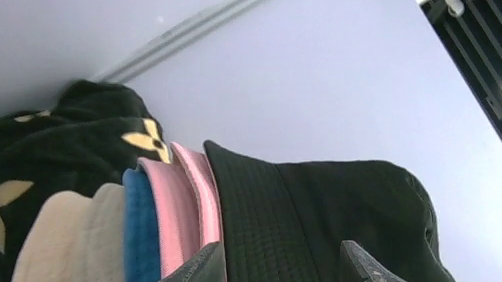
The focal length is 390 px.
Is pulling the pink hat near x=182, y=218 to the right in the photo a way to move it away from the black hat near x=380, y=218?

no

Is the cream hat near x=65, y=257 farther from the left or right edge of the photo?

right

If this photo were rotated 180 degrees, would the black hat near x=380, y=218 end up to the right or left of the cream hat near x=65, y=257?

left

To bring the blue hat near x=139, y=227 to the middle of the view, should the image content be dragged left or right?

right

